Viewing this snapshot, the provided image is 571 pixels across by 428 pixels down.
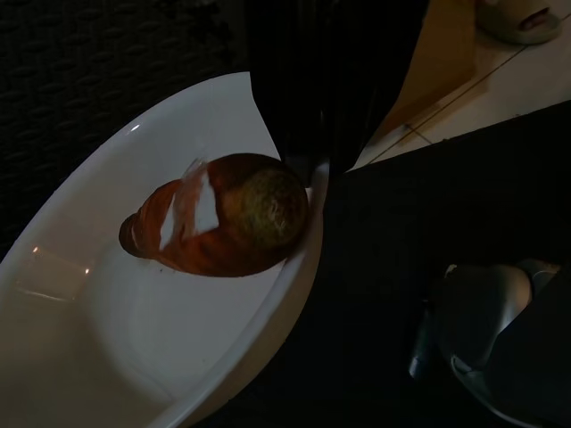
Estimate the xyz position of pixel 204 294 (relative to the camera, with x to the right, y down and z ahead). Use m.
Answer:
(-0.034, 0.036, 0.152)

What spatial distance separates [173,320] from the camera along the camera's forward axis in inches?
6.18

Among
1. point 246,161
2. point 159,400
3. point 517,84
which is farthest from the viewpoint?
point 517,84

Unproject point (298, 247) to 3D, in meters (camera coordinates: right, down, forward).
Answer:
(0.003, 0.009, 0.091)

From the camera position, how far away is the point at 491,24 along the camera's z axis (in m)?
0.904

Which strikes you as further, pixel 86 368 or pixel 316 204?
pixel 86 368

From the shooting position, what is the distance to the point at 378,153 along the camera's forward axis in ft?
2.863

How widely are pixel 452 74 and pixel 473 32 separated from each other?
0.102 meters

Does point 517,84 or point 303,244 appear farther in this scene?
point 517,84

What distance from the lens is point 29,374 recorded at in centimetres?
15.1

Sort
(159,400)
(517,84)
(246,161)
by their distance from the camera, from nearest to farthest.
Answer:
(246,161) → (159,400) → (517,84)

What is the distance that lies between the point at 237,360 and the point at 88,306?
0.139 m

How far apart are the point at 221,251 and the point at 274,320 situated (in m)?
0.021

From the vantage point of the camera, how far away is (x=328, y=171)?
0.303ft

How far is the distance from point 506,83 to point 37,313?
1.067m

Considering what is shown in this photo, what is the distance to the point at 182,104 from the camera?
174 mm

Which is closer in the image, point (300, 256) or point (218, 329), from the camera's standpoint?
point (300, 256)

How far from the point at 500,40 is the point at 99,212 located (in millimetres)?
1071

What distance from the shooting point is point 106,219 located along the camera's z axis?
0.196 m

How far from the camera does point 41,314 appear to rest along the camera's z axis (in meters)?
0.174

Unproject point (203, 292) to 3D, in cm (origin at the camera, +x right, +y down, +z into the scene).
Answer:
(-3.4, 3.5, 15.2)

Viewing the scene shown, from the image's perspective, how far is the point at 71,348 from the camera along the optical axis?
167 millimetres
